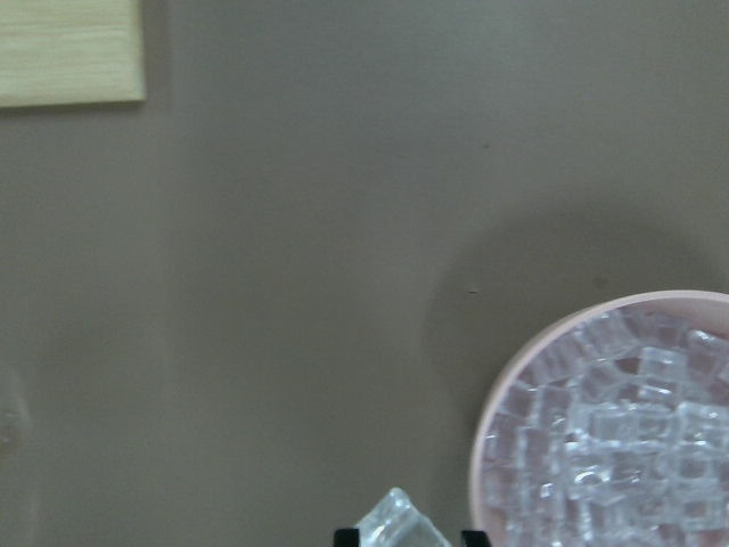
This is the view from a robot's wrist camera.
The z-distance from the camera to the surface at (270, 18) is three hundred forty-five millimetres.
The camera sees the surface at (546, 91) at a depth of three hundred thirty-five millimetres.
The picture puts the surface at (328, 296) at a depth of three hundred fifty-five millimetres.
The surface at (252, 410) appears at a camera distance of three hundred sixty-five millimetres.
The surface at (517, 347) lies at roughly three hundred forty-seven millimetres from the camera.
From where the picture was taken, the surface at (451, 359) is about three hundred fifty-one millimetres away.
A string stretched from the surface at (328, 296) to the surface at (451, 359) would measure ninety-two millimetres.
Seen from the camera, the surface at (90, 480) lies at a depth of three hundred seventy-seven millimetres.
